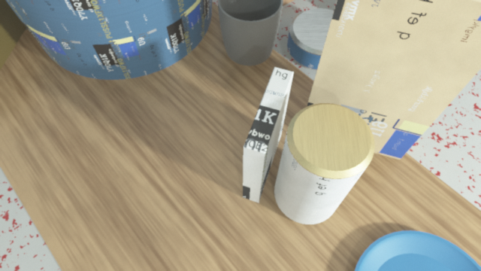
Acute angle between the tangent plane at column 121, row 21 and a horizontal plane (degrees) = 88
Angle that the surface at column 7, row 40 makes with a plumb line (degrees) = 0
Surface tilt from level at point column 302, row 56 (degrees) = 90
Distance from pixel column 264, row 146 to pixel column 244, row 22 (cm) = 18.0
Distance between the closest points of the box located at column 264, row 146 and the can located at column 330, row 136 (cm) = 1.1
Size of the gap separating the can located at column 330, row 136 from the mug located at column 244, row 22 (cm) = 14.6
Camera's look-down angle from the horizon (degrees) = 59
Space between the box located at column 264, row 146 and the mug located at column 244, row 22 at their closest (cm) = 9.6
